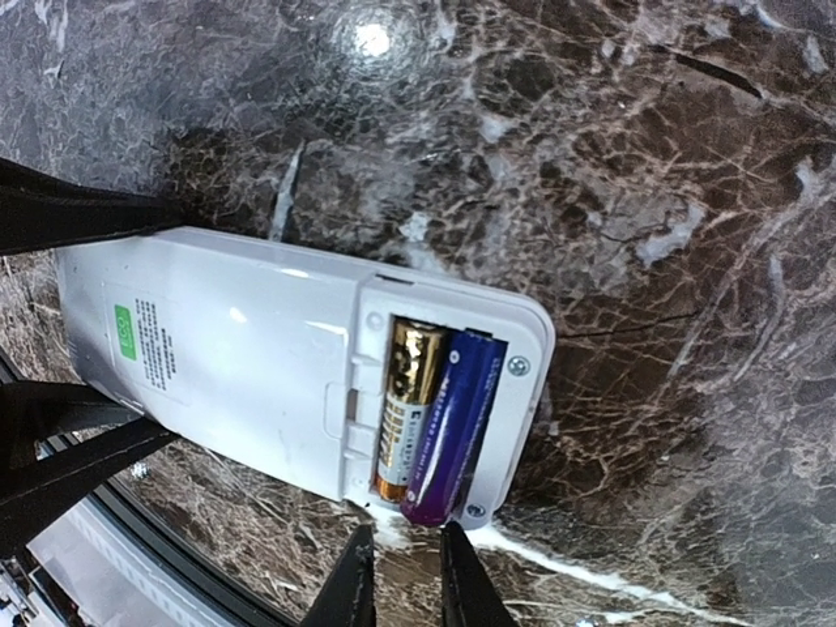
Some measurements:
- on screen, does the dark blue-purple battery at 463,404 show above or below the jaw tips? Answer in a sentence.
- The dark blue-purple battery at 463,404 appears above the jaw tips in the photo.
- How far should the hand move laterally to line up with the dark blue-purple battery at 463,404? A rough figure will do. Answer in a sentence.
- Taken left-right from the claw, the dark blue-purple battery at 463,404 is located 1 centimetre to the right.
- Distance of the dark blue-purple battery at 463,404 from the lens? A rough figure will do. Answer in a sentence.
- The camera is separated from the dark blue-purple battery at 463,404 by 8 centimetres.
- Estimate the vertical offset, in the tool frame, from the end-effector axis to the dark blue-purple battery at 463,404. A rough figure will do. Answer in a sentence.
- In the wrist view, the vertical jog that puts the tool tip in line with the dark blue-purple battery at 463,404 is 4 centimetres up.
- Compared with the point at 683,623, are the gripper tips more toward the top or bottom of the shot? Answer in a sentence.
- The gripper tips are nearer the top of the shot than the point at 683,623.
